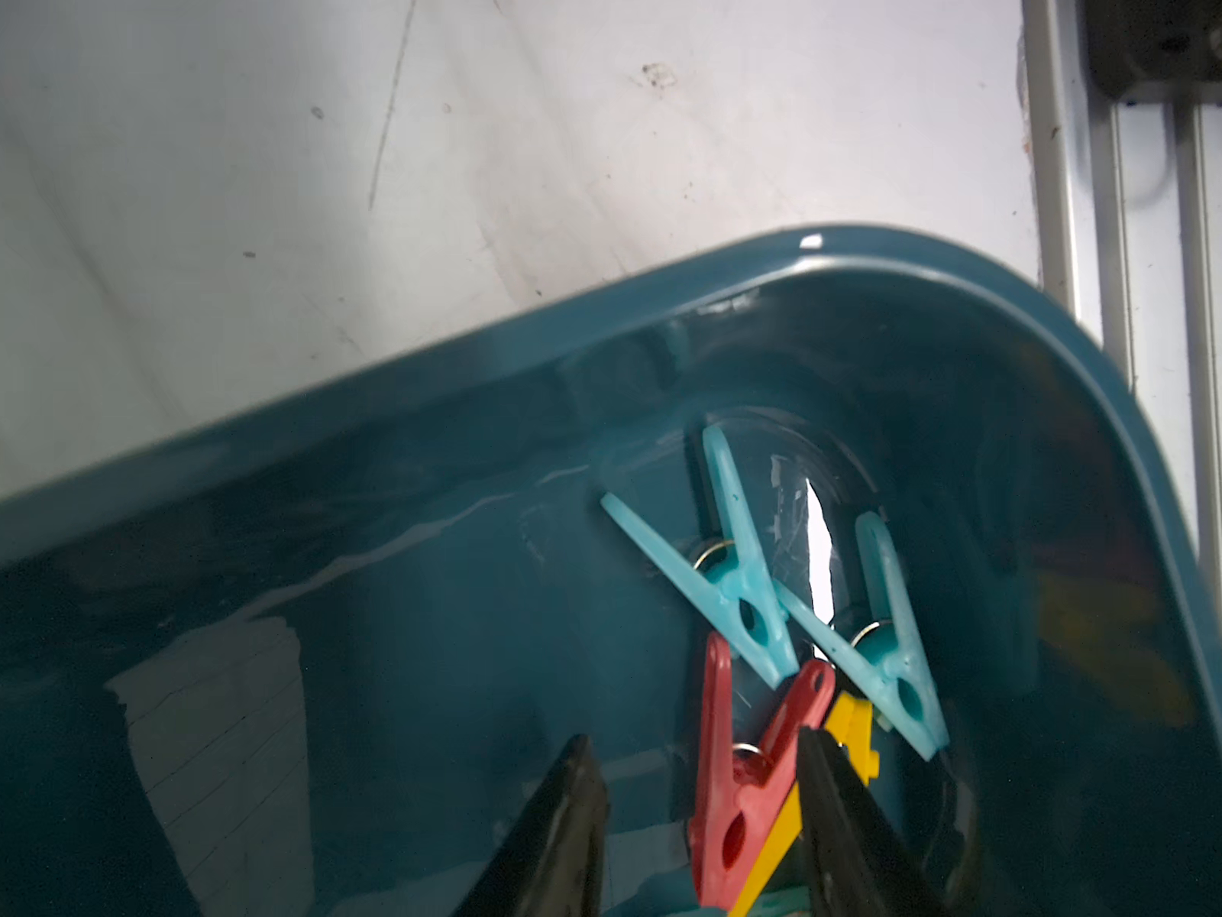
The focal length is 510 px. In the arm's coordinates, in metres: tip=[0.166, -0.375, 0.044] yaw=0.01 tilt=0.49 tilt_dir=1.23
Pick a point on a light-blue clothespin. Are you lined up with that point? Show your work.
Light-blue clothespin: at (738, 581)
Spot straight below the gripper: (668, 688)
Error right in the image ≈ 0.014 m
Error up in the image ≈ 0.025 m
Image right, in the arm's axes = (cos(yaw), sin(yaw)) = (cos(0.01), sin(0.01)) = (1.000, 0.010)
Image up, in the arm's axes = (-sin(yaw), cos(yaw)) = (-0.010, 1.000)
Move = error right · image right + error up · image up = 0.014 · (1.000, 0.010) + 0.025 · (-0.010, 1.000) = (0.014, 0.025) m
New position = tip + move = (0.166, -0.375) + (0.014, 0.025) = (0.180, -0.350) m
Distance to move = √(0.014² + 0.025²) = 0.029 m
Lined up (within 0.02 m)? 0.029 ≥ 0.02, so no
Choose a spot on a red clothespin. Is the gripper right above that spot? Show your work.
Red clothespin: at (743, 785)
Spot straight below the gripper: (668, 688)
Error right in the image ≈ 0.016 m
Error up in the image ≈ -0.018 m
Image right, in the arm's axes = (cos(yaw), sin(yaw)) = (cos(0.01), sin(0.01)) = (1.000, 0.010)
Image up, in the arm's axes = (-sin(yaw), cos(yaw)) = (-0.010, 1.000)
Move = error right · image right + error up · image up = 0.016 · (1.000, 0.010) + (-0.018) · (-0.010, 1.000) = (0.016, -0.018) m
New position = tip + move = (0.166, -0.375) + (0.016, -0.018) = (0.182, -0.393) m
Distance to move = √(0.016² + (-0.018)²) = 0.024 m
Lined up (within 0.02 m)? 0.024 ≥ 0.02, so no
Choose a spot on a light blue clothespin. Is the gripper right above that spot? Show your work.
Light blue clothespin: at (886, 670)
Spot straight below the gripper: (668, 688)
Error right in the image ≈ 0.048 m
Error up in the image ≈ 0.005 m
Image right, in the arm's axes = (cos(yaw), sin(yaw)) = (cos(0.01), sin(0.01)) = (1.000, 0.010)
Image up, in the arm's axes = (-sin(yaw), cos(yaw)) = (-0.010, 1.000)
Move = error right · image right + error up · image up = 0.048 · (1.000, 0.010) + 0.005 · (-0.010, 1.000) = (0.048, 0.005) m
New position = tip + move = (0.166, -0.375) + (0.048, 0.005) = (0.214, -0.370) m
Distance to move = √(0.048² + 0.005²) = 0.048 m
Lined up (within 0.02 m)? 0.048 ≥ 0.02, so no
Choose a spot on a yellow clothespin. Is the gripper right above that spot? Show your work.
Yellow clothespin: at (850, 717)
Spot straight below the gripper: (668, 688)
Error right in the image ≈ 0.042 m
Error up in the image ≈ -0.006 m
Image right, in the arm's axes = (cos(yaw), sin(yaw)) = (cos(0.01), sin(0.01)) = (1.000, 0.010)
Image up, in the arm's axes = (-sin(yaw), cos(yaw)) = (-0.010, 1.000)
Move = error right · image right + error up · image up = 0.042 · (1.000, 0.010) + (-0.006) · (-0.010, 1.000) = (0.042, -0.006) m
New position = tip + move = (0.166, -0.375) + (0.042, -0.006) = (0.208, -0.381) m
Distance to move = √(0.042² + (-0.006)²) = 0.042 m
Lined up (within 0.02 m)? 0.042 ≥ 0.02, so no
